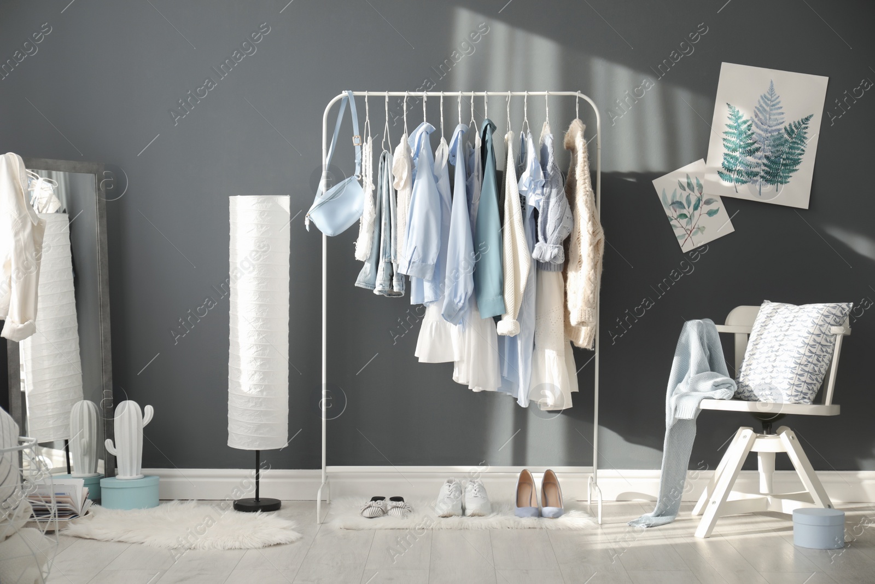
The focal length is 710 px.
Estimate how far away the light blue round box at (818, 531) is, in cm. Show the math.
Edge pixels: (793, 528), (844, 528)
Physical size parallel to the image plane ~ 17.6 cm
Size in pixels = 844 - 793 = 51 px
Distance = focal length * physical size / size in pixels = 710 * 17.6 / 51 = 245.0 cm
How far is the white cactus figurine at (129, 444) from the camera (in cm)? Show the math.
Edge pixels: (133, 401), (120, 479)
Physical size parallel to the image plane ~ 33.1 cm
Size in pixels = sqrt((133 - 120)**2 + (479 - 401)**2) = 79 px
Distance = focal length * physical size / size in pixels = 710 * 33.1 / 79 = 297.5 cm
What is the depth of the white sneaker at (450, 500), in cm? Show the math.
Edge pixels: (449, 478), (448, 516)
Physical size parallel to the image plane ~ 15.3 cm
Size in pixels = sqrt((449 - 448)**2 + (516 - 478)**2) = 38 px
Distance = focal length * physical size / size in pixels = 710 * 15.3 / 38 = 285.9 cm
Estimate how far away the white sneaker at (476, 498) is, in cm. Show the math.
Edge pixels: (477, 479), (477, 516)
Physical size parallel to the image plane ~ 14.7 cm
Size in pixels = 516 - 479 = 37 px
Distance = focal length * physical size / size in pixels = 710 * 14.7 / 37 = 282.1 cm
